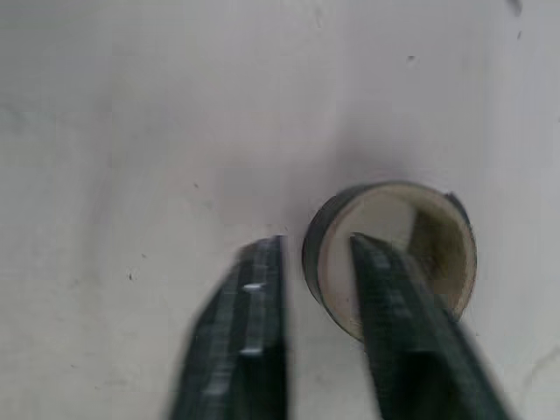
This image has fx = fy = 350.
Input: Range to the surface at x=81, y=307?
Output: 10.8 cm
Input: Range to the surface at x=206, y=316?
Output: 6.6 cm
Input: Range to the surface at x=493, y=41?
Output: 12.5 cm
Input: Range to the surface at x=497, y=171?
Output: 12.8 cm
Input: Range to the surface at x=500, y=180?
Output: 12.8 cm
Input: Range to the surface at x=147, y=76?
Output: 10.5 cm
